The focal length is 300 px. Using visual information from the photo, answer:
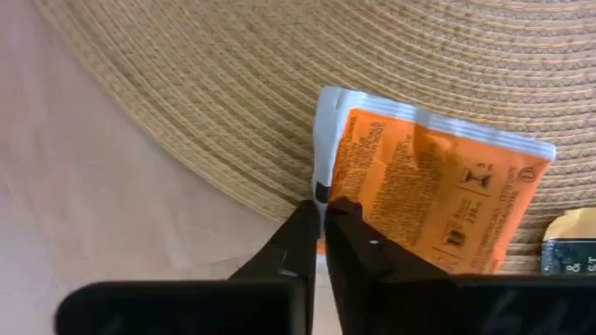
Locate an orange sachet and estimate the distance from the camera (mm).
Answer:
(438, 196), 102 mm

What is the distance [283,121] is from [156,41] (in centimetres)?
4.9

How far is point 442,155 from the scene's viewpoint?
100 millimetres

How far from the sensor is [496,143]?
3.85 inches

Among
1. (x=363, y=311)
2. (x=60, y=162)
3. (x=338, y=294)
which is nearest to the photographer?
(x=363, y=311)

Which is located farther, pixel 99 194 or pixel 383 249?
pixel 99 194

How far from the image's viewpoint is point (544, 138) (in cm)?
10.3

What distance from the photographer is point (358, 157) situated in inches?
3.99

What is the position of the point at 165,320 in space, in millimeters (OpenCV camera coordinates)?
(-16, 19, 36)

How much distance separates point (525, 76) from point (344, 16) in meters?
0.06

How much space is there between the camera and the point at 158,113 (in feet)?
0.34

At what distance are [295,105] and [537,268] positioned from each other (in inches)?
4.28

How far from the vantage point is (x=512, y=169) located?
0.321 ft

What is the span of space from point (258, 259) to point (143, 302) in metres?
0.03

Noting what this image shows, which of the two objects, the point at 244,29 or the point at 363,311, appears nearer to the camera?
the point at 363,311

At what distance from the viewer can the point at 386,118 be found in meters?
0.10

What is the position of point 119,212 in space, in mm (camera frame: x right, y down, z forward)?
(-65, 18, 112)

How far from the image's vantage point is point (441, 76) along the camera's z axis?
0.327ft
